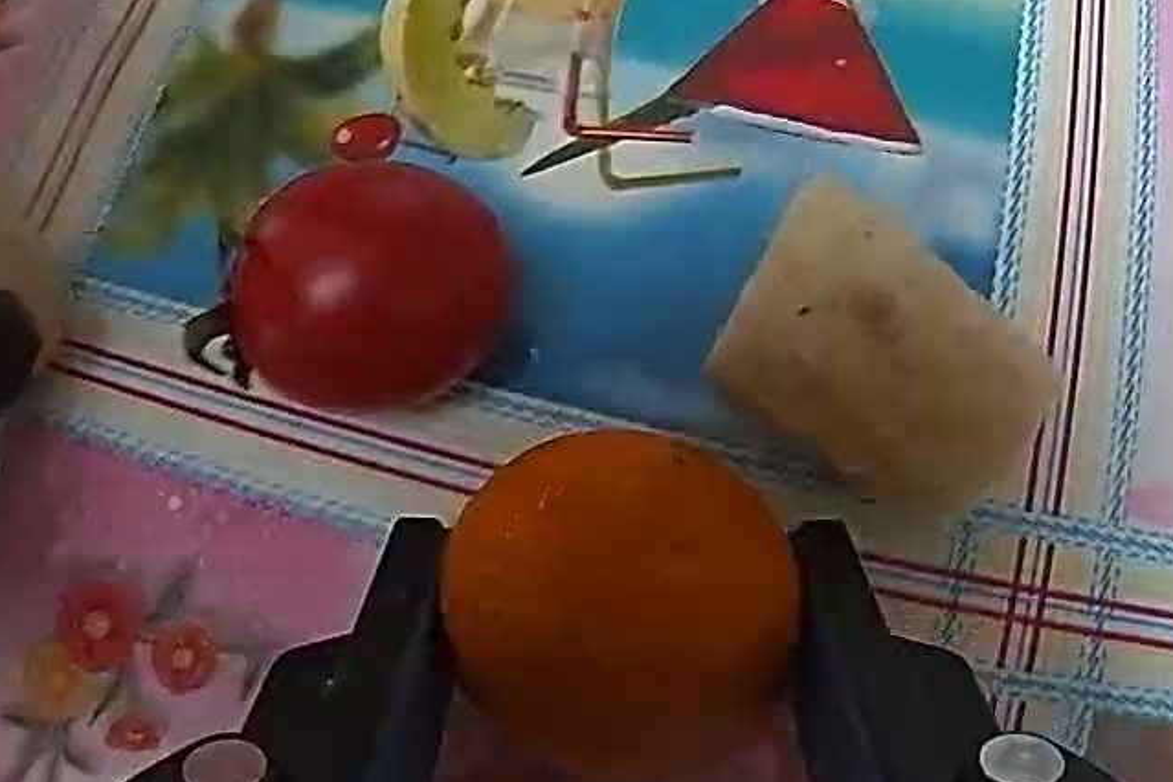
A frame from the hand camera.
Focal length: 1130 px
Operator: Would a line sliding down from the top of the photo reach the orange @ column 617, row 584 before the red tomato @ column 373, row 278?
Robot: no
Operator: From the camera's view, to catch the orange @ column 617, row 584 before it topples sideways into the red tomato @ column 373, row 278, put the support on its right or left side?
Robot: left
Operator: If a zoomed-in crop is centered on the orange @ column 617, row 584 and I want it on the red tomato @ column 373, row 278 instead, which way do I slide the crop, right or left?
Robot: left
